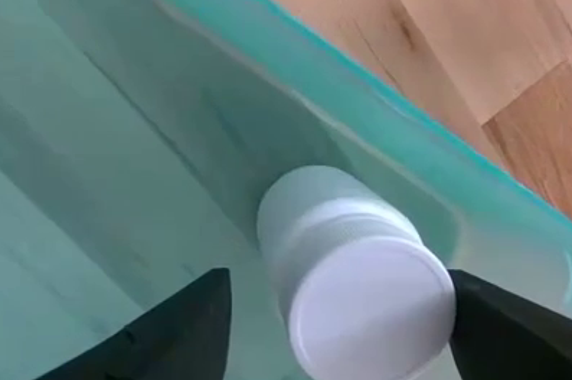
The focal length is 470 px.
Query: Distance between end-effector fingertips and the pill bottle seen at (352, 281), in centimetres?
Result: 2 centimetres
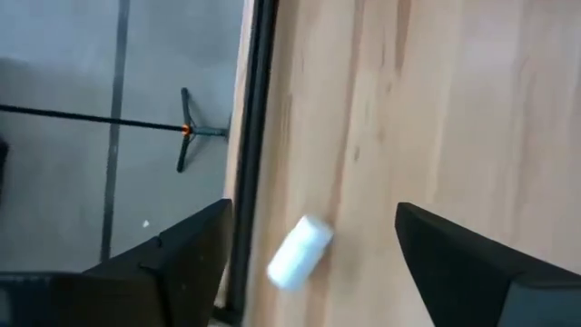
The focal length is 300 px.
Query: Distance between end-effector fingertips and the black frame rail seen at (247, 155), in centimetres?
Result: 24 centimetres
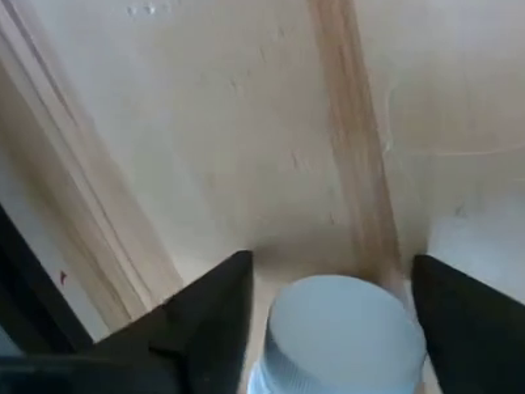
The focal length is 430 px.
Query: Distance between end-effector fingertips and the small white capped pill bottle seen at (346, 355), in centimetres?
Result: 3 centimetres
